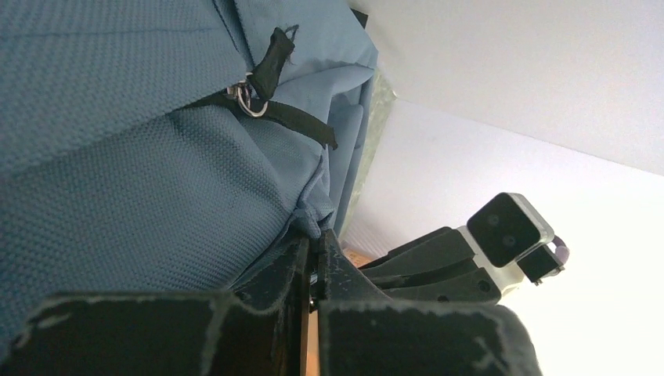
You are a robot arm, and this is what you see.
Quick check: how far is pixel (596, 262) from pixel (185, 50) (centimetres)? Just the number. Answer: 79.6
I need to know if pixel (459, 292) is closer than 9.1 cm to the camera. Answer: No.
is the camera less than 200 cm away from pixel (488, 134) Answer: Yes.
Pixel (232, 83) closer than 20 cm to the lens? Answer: Yes.
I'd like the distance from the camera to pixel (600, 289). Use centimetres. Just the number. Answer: 64.6
